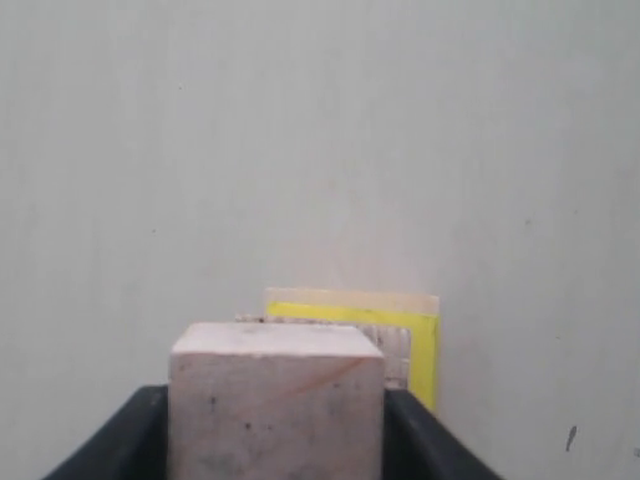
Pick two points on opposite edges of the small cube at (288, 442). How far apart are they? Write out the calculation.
Actual span: about 3.9 cm
Endpoints: (168, 441), (381, 443)
Span in the image = sqrt((381 - 168)^2 + (443 - 441)^2) = 213 px
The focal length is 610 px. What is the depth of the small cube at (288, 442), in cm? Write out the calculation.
Distance = focal length * actual span / span in the image = 610 * 3.9 / 213 = 11.2 cm
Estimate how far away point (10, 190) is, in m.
0.41
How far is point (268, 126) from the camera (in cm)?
37.5
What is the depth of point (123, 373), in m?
0.38
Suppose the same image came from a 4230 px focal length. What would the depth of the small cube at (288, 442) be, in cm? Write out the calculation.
Distance = focal length * actual span / span in the image = 4230 * 3.9 / 213 = 77.5 cm
